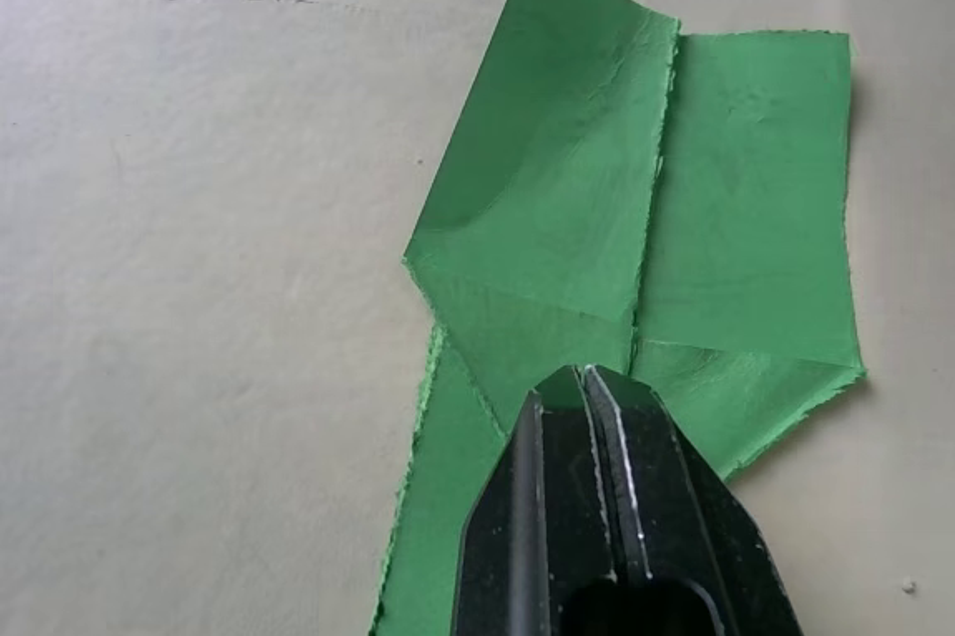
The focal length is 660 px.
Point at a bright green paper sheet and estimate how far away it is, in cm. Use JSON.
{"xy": [633, 215], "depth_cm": 12.1}
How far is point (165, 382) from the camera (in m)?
0.106
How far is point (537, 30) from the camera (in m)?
0.139
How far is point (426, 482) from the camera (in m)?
0.101
